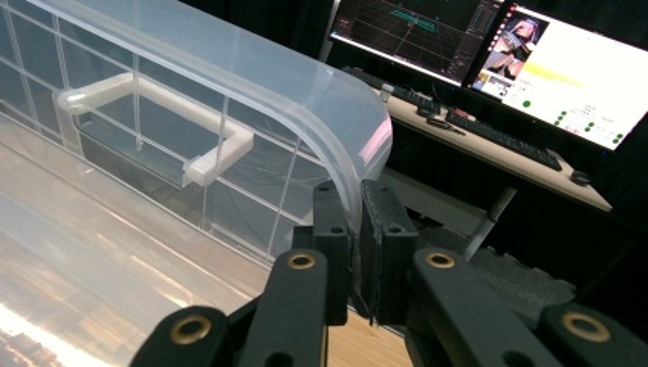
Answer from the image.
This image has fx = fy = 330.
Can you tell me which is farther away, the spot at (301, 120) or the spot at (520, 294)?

spot at (520, 294)

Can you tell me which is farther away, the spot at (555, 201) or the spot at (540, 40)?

spot at (540, 40)

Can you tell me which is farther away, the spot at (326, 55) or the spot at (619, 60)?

spot at (326, 55)

